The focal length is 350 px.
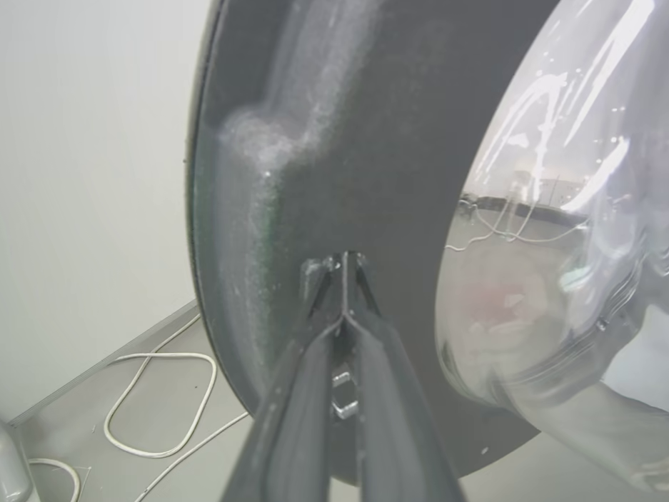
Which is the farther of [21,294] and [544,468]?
[21,294]

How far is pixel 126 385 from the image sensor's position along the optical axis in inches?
34.15

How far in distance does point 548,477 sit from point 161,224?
929mm

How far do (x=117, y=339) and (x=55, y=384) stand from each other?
0.159 m

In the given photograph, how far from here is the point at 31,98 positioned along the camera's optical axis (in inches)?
24.51

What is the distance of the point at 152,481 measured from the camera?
65.2 cm

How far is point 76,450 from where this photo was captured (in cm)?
73.7

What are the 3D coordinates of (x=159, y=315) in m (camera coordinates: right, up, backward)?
(-0.467, -0.172, -0.966)

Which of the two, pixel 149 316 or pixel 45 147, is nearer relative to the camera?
pixel 45 147

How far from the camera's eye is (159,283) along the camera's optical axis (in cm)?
93.3

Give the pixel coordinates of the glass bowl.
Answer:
[612, 245]

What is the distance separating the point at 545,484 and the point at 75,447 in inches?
34.99

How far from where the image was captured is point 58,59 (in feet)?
2.064

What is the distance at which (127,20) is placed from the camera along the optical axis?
662 mm

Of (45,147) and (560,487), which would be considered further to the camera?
(45,147)

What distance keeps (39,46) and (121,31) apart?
14.2 centimetres

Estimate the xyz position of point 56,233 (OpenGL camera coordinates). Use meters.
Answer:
(-0.576, 0.037, -0.740)

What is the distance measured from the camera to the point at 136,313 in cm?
92.1
